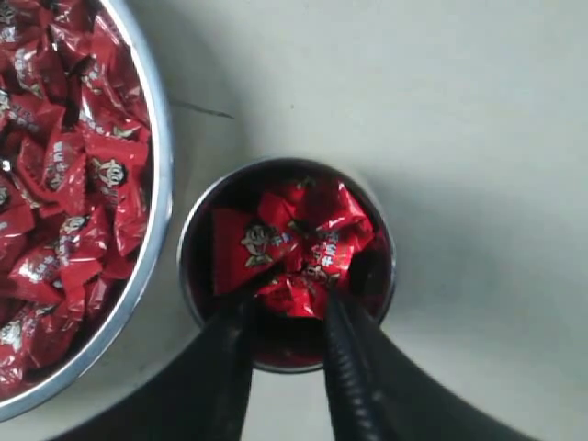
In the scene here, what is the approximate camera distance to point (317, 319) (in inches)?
6.11

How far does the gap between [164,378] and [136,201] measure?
0.413ft

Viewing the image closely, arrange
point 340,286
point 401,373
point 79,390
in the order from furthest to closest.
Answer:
point 79,390, point 340,286, point 401,373

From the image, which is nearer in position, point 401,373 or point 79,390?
point 401,373

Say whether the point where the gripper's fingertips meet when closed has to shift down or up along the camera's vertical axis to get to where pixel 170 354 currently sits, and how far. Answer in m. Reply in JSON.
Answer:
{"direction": "down", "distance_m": 0.043}

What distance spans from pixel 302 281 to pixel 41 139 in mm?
141

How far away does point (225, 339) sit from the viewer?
0.089 m

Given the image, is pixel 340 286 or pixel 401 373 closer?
pixel 401 373

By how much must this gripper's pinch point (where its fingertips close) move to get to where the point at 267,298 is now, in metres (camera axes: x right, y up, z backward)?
(-0.008, -0.002, -0.037)

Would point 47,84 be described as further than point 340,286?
Yes

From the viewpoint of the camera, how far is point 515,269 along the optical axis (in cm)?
20.2

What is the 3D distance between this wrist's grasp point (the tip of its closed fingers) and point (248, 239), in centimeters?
4.0

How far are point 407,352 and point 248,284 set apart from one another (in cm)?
9.6

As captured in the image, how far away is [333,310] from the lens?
103 mm

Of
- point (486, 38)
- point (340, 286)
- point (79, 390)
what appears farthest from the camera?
point (79, 390)

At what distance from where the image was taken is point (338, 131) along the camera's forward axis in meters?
0.207

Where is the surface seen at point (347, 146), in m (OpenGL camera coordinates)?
(0.025, 0.025, -0.207)

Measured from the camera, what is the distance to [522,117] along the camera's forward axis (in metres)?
0.198

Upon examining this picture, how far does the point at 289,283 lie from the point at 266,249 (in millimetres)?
15

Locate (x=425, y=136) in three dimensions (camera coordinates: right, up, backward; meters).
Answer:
(0.060, 0.029, -0.203)

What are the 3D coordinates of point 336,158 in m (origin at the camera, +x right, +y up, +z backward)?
(0.020, 0.020, -0.208)

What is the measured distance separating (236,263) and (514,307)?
0.131m

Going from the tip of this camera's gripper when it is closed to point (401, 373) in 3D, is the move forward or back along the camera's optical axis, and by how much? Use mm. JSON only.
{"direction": "back", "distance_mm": 42}

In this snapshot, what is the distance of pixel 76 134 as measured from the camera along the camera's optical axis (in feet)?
0.681

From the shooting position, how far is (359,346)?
0.285 feet

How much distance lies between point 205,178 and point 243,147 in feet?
0.077

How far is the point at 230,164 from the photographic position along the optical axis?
0.701ft
